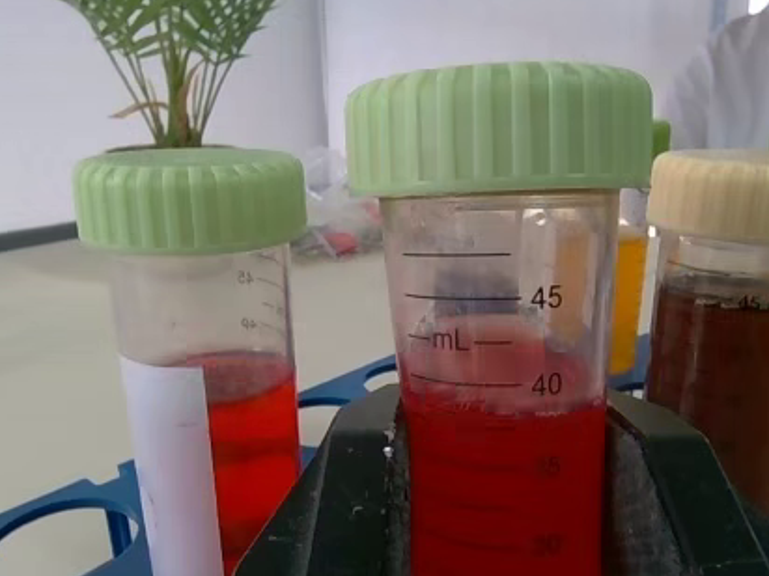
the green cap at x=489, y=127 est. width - 1 centimeter
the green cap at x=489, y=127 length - 3 centimeters
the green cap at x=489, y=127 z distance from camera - 7 centimeters
